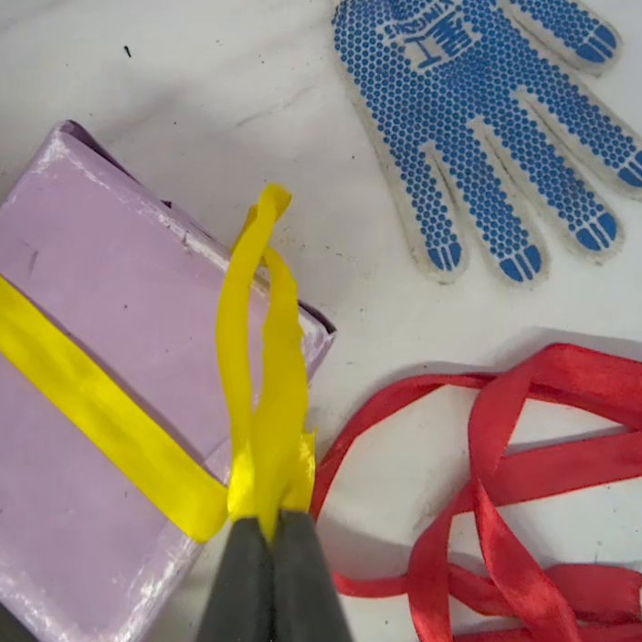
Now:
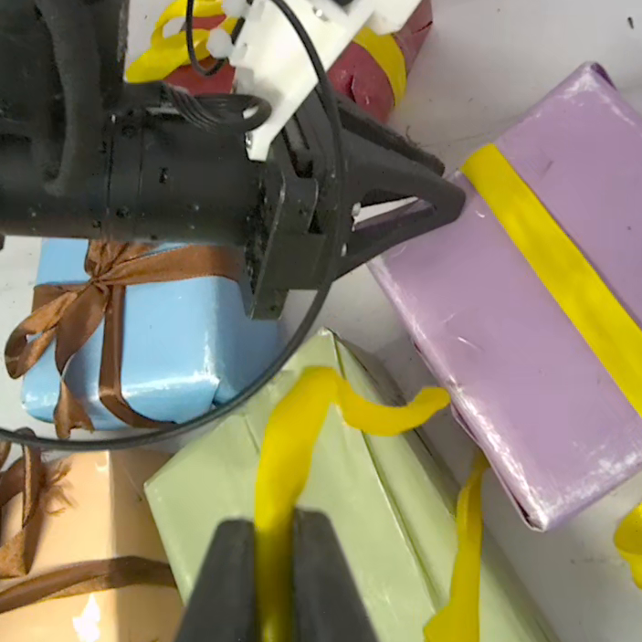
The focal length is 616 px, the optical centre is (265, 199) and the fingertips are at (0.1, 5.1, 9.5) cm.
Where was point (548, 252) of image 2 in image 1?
[50, 361]
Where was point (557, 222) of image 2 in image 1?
[54, 322]
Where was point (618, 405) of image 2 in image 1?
[147, 514]
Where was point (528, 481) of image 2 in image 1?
out of view
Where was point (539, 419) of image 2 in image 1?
[74, 569]
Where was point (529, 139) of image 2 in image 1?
[7, 231]
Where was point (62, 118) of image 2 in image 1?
out of view
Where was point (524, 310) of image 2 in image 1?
[37, 442]
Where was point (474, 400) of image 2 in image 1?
[2, 577]
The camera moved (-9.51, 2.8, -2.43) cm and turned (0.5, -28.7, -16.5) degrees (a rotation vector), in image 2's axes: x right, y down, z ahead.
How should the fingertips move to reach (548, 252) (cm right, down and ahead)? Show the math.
In image 1: (50, 361)
Lens distortion: small
Without the rotation = (50, 361) rotated by (-0.5, 28.7, 16.5) degrees = (328, 336)
Parallax in x = 328 - 548 = -220 px
Pixels from centre = 328 - 265 = 63 px
Depth = (focal length × move right - pixels from centre × move ahead) / parallax = (616 × (-9.51) - 63 × (-2.43)) / (-220) = (-5858.16 - (-153.09)) / (-220) = -5705.07 / (-220) = 25.9 cm
Right of the camera = (x - centre x) × depth / focal length = (548 - 265) × 25.9 / 616 = 11.9 cm
Down from the camera = (y - centre y) × depth / focal length = (252 - 199) × 25.9 / 616 = 2.2 cm
Offset = (right, down, depth) - fingertips = (11.9, 2.2, 25.9) - (0.1, 5.1, 9.5) = (11.8, -2.9, 16.4) cm
Would the fingertips close on that exact spot? no
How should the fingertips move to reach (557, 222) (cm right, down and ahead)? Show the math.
In image 1: (54, 322)
Lens distortion: small
Without the rotation = (54, 322) rotated by (-0.5, 28.7, 16.5) degrees = (341, 303)
Parallax in x = 341 - 557 = -216 px
Pixels from centre = 341 - 265 = 76 px
Depth = (focal length × move right - pixels from centre × move ahead) / parallax = (616 × (-9.51) - 76 × (-2.43)) / (-216) = (-5858.16 - (-184.68)) / (-216) = -5673.48 / (-216) = 26.3 cm
Right of the camera = (x - centre x) × depth / focal length = (557 - 265) × 26.3 / 616 = 12.5 cm
Down from the camera = (y - centre y) × depth / focal length = (222 - 199) × 26.3 / 616 = 1.0 cm
Offset = (right, down, depth) - fingertips = (12.5, 1.0, 26.3) - (0.1, 5.1, 9.5) = (12.4, -4.1, 16.8) cm
Would the fingertips close on that exact spot? no
